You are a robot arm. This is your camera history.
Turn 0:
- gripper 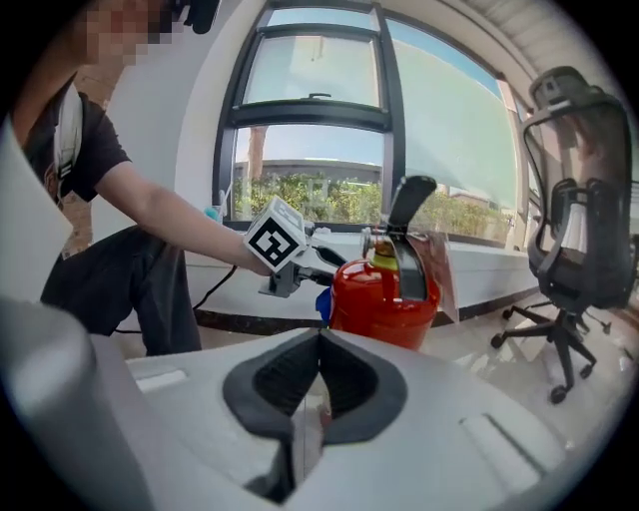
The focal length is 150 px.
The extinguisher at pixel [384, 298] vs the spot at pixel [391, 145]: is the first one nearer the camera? Yes
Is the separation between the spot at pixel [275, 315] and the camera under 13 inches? No
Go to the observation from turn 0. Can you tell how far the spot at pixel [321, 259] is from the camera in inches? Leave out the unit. 9.6
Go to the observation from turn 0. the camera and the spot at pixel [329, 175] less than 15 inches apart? No
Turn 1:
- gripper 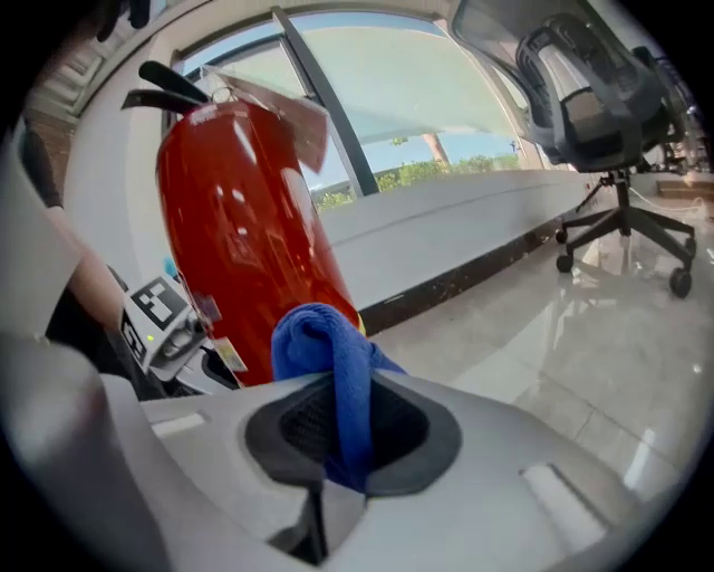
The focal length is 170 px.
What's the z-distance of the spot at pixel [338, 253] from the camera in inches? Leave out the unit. 17.9
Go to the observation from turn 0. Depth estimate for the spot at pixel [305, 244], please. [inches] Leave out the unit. 7.4
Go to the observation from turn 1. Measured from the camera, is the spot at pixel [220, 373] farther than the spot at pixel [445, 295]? No
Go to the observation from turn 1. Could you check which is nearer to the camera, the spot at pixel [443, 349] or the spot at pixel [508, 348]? spot at pixel [508, 348]
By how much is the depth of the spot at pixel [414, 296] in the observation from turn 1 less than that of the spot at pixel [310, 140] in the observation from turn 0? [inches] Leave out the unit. 8.0
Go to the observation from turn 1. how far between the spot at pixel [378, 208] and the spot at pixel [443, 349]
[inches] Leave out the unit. 15.7
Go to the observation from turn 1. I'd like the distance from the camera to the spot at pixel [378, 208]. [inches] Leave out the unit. 17.6
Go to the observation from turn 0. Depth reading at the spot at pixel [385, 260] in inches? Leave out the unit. 5.9
